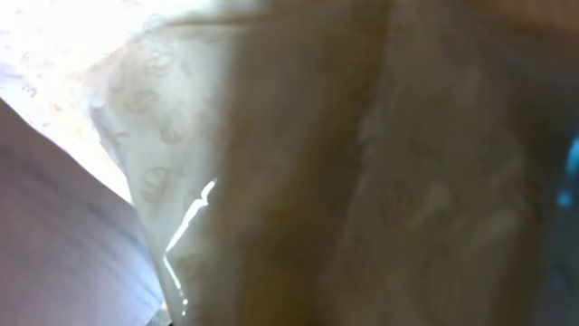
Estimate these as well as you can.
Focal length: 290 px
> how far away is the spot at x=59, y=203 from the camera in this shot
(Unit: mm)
290
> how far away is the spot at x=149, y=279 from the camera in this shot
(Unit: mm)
308
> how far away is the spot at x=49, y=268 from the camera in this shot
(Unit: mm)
293
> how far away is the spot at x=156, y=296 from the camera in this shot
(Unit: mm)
311
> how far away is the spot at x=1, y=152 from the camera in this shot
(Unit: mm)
280
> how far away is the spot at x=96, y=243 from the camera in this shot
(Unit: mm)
298
